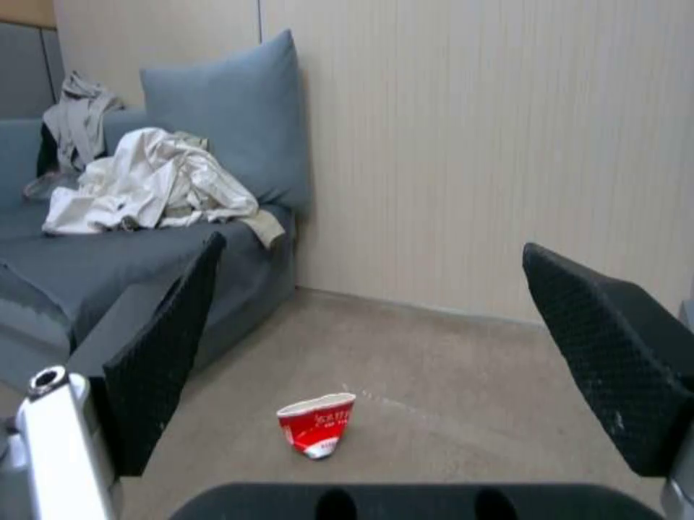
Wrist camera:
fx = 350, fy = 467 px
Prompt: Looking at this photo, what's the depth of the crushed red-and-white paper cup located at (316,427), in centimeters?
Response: 70.2 cm

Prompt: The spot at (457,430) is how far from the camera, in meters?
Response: 0.732 m

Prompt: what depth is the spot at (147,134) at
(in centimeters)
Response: 105.1 cm

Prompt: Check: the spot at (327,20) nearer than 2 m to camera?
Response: yes

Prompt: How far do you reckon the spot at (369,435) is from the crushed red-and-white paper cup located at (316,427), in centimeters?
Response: 11.4 cm

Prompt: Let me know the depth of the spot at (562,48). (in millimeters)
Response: 890 mm

